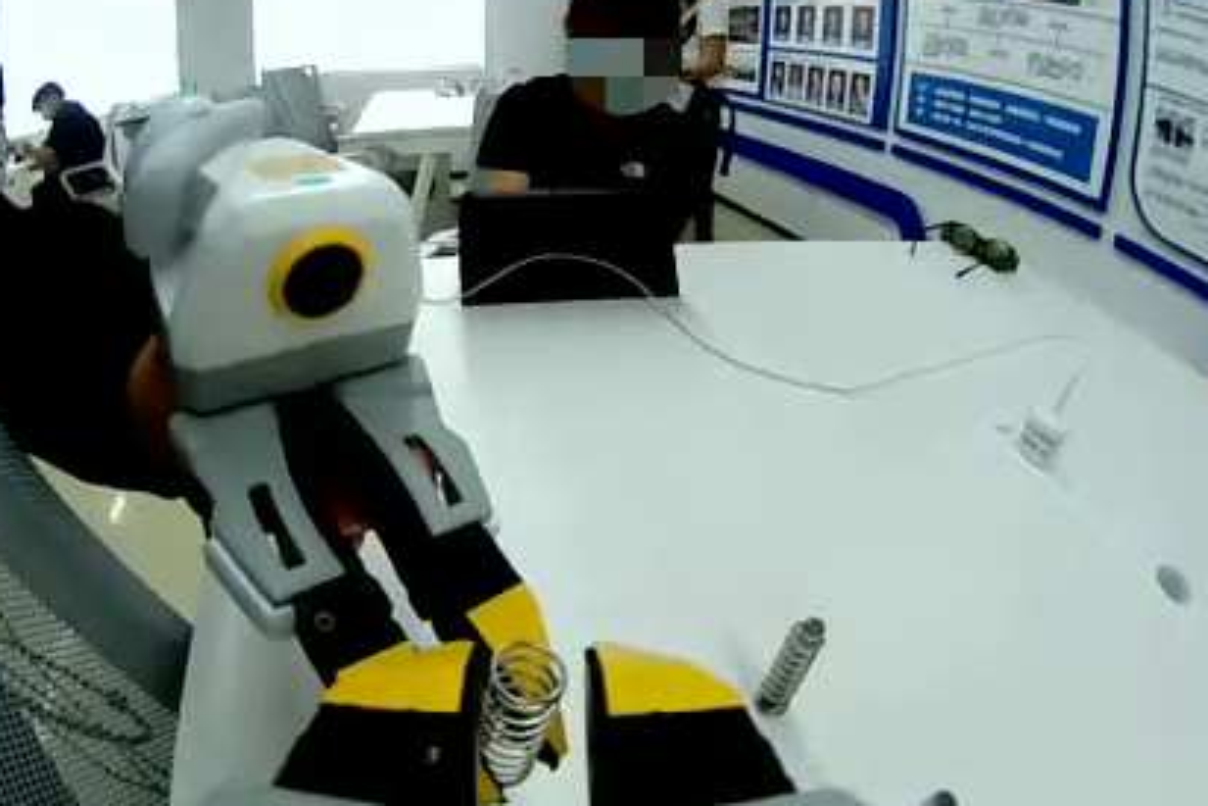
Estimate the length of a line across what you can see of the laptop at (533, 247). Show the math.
Actual size ≈ 21.4 cm
Endpoints: (459, 250), (670, 242)
Size in pixels = √((670 - 459)² + (250 - 242)²) = 211 px
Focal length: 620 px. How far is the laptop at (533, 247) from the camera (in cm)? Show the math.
Depth = focal length × actual size / size in pixels = 620 × 21.4 / 211 = 62.9 cm
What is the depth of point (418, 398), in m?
0.191
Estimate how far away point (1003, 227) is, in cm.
189.0
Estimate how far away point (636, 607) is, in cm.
28.6
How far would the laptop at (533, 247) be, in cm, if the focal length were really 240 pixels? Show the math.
Depth = focal length × actual size / size in pixels = 240 × 21.4 / 211 = 24.3 cm
